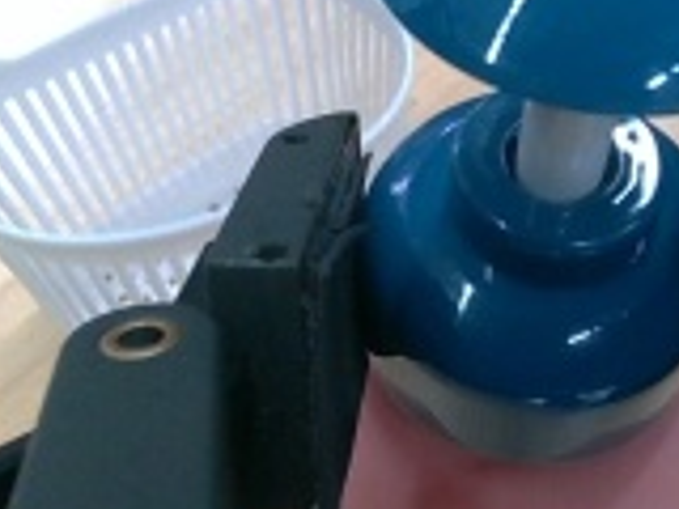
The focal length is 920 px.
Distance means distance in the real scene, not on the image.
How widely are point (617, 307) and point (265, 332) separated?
0.032 m

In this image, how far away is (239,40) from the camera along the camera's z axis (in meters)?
0.323

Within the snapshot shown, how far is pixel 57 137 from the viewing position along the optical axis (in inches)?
12.27

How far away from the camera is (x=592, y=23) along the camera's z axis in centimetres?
5.9

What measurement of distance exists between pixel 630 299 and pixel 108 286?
20.0cm

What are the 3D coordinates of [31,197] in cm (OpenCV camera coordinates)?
(-9.8, -1.9, 31.5)

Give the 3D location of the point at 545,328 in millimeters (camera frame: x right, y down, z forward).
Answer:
(19, 7, 83)

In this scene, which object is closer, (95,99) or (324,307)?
(324,307)

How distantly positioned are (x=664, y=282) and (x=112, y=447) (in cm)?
5.1

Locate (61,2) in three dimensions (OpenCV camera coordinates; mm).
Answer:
(-126, -117, 441)

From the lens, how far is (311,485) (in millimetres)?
83

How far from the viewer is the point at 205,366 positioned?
72mm

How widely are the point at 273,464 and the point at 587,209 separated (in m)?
0.036

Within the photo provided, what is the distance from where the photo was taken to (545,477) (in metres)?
0.094

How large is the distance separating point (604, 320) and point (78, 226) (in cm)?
27.6

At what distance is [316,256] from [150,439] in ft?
0.078

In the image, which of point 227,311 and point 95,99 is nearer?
point 227,311

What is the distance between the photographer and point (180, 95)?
32.7cm

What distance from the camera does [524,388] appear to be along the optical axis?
0.084 metres

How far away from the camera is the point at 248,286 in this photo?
78 millimetres
